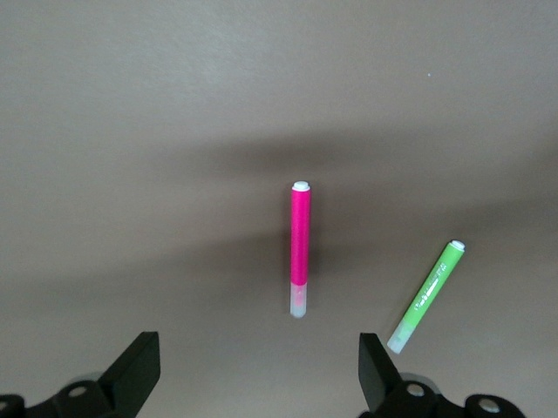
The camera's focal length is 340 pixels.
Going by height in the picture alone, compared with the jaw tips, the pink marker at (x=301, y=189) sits higher.
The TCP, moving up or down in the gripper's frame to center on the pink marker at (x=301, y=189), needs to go 7 centimetres up.
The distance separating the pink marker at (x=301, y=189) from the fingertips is 15 centimetres.
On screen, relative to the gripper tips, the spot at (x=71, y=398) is lower.
